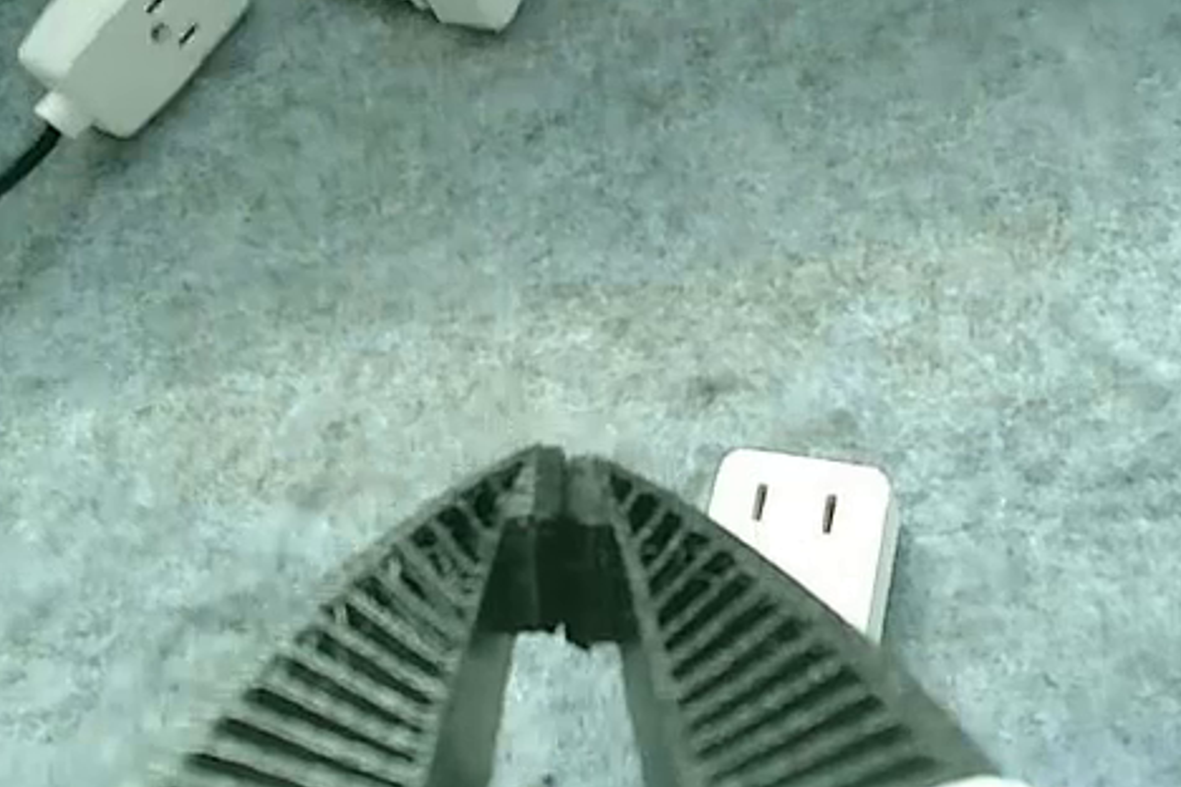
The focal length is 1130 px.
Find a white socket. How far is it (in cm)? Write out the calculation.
Pixel: (801, 525)
Opposite edges: (739, 450), (891, 566)
Apparent span = √((891 − 739)² + (566 − 450)²) = 191 px
Physical span ≈ 3.4 cm
Depth = focal length × physical span / apparent span = 1130 × 3.4 / 191 = 20.1 cm
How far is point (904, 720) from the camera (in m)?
0.089
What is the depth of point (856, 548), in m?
0.200
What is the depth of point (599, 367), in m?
0.245
